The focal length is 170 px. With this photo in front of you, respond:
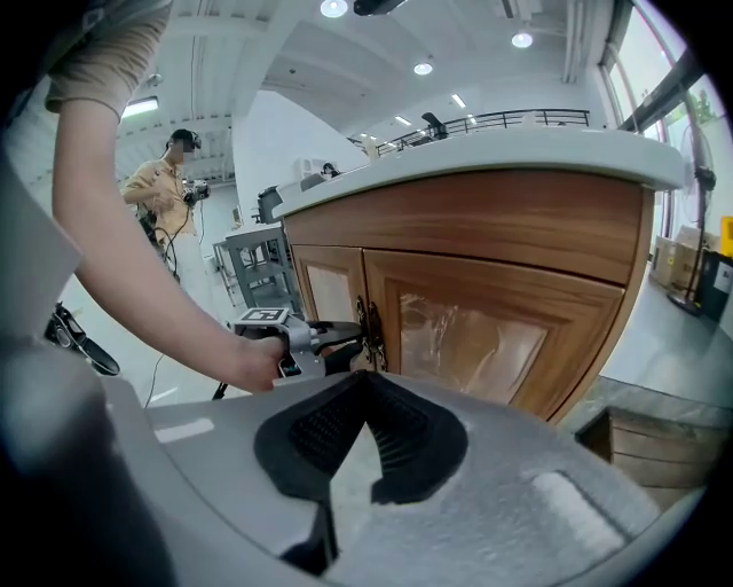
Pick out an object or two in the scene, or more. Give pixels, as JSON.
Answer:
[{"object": "worktop", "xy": [515, 148]}]

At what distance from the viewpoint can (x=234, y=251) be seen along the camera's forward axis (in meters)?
0.961

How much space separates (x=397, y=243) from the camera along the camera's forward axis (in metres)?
0.190

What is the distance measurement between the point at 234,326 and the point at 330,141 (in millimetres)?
4716

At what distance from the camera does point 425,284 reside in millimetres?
185

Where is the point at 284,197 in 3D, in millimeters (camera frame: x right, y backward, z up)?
(-856, -1605, 934)

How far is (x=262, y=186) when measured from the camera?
2483 millimetres

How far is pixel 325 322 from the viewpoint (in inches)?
10.27

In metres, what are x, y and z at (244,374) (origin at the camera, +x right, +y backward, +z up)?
(-0.124, -0.144, -0.090)

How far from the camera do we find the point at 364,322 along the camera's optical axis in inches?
11.28

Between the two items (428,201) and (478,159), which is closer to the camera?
(478,159)

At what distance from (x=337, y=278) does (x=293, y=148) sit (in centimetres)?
395.5

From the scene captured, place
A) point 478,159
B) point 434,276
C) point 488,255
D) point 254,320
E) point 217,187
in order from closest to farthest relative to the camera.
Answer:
point 478,159 < point 488,255 < point 434,276 < point 254,320 < point 217,187

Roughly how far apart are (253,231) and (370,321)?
1.150 m

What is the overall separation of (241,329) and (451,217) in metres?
0.261

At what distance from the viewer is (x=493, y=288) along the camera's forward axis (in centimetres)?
13.3

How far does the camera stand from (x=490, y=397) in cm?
16.9

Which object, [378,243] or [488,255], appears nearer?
[488,255]
